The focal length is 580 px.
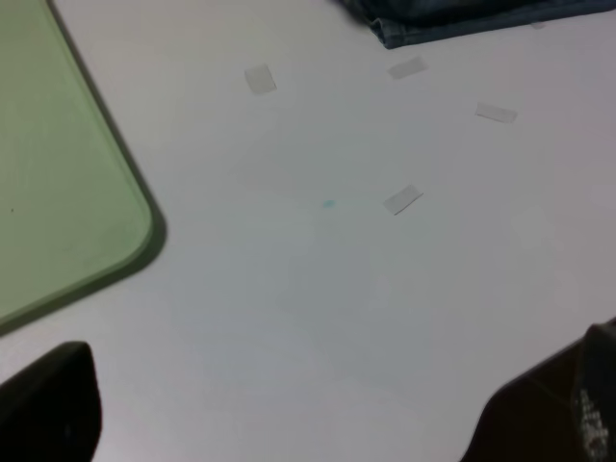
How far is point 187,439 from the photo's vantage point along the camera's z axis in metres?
0.303

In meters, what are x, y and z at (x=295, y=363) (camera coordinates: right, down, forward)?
(-0.005, 0.076, 0.324)

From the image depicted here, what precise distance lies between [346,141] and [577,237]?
0.162 metres

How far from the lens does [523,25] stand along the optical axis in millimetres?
476

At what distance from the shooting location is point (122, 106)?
42.6 centimetres

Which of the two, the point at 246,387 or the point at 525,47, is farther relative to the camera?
the point at 525,47

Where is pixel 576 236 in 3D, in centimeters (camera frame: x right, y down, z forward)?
(17.1, 0.7, 37.3)

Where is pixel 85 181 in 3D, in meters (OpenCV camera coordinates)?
(-0.142, -0.028, 0.382)

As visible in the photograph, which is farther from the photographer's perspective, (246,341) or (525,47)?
(525,47)

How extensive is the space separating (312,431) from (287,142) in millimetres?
195

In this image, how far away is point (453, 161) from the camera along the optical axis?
15.85 inches

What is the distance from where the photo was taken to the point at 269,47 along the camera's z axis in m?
0.459

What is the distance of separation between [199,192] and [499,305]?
0.199 metres

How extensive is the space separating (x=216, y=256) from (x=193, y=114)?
12.0cm

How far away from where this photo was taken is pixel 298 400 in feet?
1.027

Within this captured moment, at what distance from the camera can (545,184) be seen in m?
0.394

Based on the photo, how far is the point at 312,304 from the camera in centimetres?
34.3

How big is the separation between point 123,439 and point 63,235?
0.131 m

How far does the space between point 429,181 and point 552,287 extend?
3.97 inches

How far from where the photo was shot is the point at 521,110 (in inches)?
16.84
